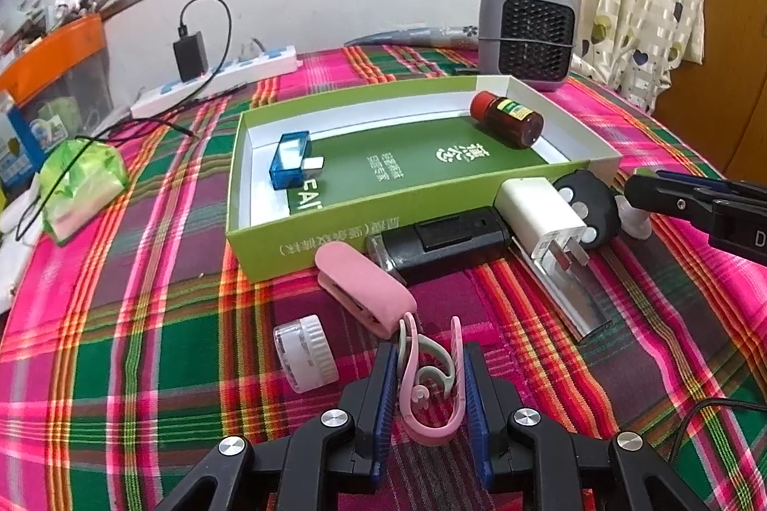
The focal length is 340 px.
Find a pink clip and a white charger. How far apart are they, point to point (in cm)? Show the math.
Pink clip: at (376, 299), depth ≈ 13.2 cm
White charger: at (532, 207), depth ≈ 15.8 cm
Offset across the image ≈ 8.2 cm
Depth offset = 15.8 - 13.2 = 2.6 cm
Distance = √(offset across the image² + depth offset²) = √(8.2² + 2.6²) = 8.6 cm
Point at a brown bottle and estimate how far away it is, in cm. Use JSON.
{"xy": [504, 117], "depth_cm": 23.7}
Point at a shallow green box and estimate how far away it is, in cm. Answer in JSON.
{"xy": [275, 234], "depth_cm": 13.9}
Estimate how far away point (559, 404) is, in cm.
12.5
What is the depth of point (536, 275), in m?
0.161
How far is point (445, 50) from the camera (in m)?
0.460
